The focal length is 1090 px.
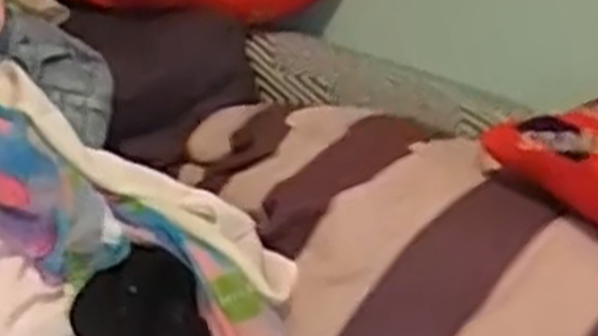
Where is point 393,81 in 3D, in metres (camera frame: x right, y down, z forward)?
(0.118, -0.109, 1.387)

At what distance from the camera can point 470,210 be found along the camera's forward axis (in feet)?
3.104

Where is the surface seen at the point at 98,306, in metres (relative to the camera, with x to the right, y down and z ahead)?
(-0.164, 0.114, 0.887)

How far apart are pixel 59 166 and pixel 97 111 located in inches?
13.72

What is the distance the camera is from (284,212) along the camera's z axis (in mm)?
1007

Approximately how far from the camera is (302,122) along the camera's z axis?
3.668 ft

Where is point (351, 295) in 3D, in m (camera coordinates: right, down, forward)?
(0.044, 0.110, 0.952)

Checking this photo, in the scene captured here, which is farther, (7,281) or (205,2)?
(205,2)

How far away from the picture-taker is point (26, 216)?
884mm

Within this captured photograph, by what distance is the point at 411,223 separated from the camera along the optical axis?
960mm

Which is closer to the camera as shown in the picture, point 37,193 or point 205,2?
point 37,193

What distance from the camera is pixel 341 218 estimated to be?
97.6cm

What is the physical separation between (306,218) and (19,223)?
0.264 meters

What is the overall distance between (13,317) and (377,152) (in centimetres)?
36.6

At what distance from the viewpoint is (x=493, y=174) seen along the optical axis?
0.965 m

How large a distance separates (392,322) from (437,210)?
0.361 feet

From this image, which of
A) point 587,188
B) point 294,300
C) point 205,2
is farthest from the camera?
point 205,2

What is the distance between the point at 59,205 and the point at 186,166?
1.057 feet

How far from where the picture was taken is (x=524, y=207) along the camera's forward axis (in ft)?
3.069

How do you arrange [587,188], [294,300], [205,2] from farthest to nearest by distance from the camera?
[205,2] > [294,300] > [587,188]

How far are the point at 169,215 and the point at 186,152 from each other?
0.968 ft

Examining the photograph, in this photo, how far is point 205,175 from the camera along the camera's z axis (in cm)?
114.7

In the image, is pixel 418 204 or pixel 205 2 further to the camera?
pixel 205 2
